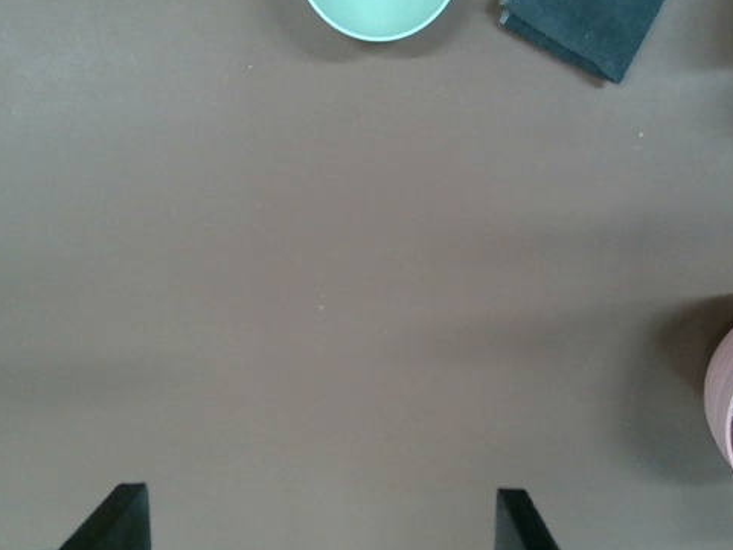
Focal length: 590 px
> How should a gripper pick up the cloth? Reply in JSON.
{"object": "cloth", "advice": "pinch an edge or corner from above, close the fingers near the surface, and lift slowly"}
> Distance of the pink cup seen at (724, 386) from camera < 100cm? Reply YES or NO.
YES.
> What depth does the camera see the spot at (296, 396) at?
~55.7cm.
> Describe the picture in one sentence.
A mostly bare grey-brown surface is seen from above, with part of a mint-green round item and a dark teal cloth at the top, part of a pink round object at the right edge, and two dark gripper fingertips at the bottom.
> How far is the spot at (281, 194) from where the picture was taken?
~50.9cm.
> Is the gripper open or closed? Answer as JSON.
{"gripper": "open"}
